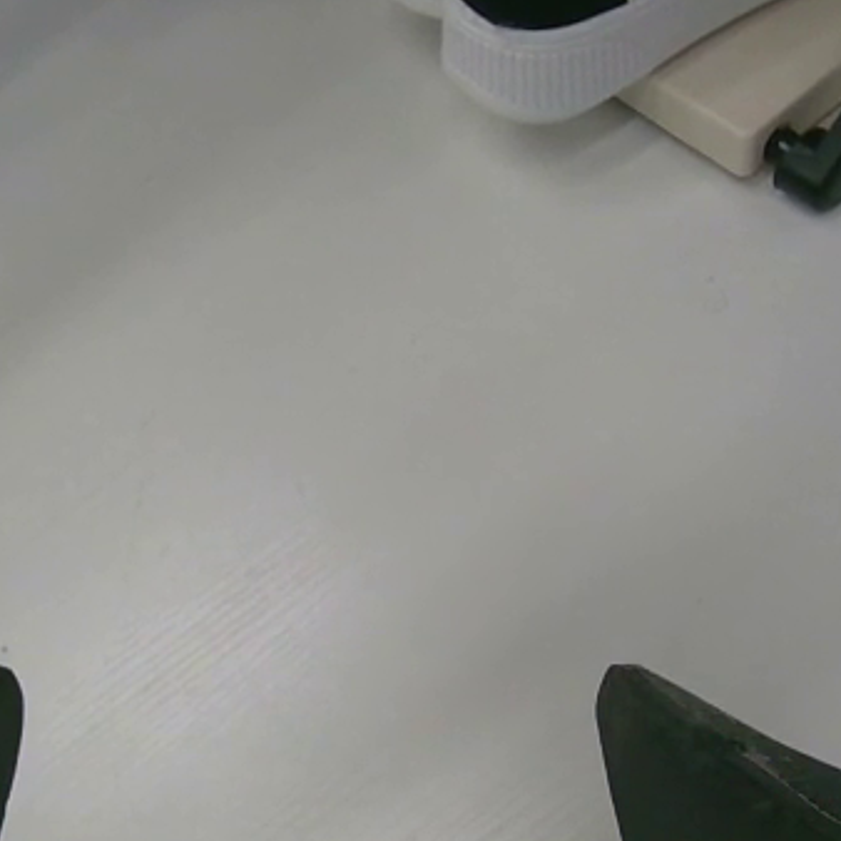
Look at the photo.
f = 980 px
To bring the tool in line with the sneaker located at (548,33), nudge it right.
To be level with the sneaker located at (548,33), the gripper must still advance thirty centimetres.
